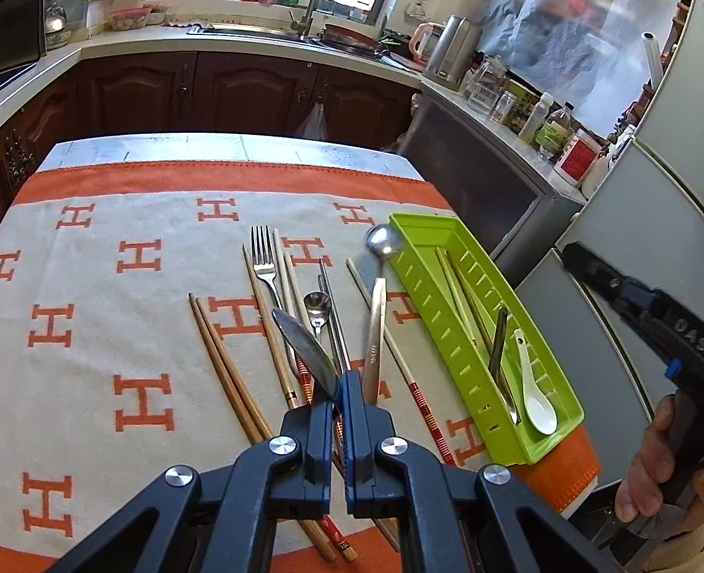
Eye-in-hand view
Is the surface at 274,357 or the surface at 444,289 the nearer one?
The surface at 274,357

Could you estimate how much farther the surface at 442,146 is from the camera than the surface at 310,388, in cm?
69.8 centimetres

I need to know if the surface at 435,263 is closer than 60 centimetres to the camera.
Yes

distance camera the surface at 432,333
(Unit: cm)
32.5 centimetres

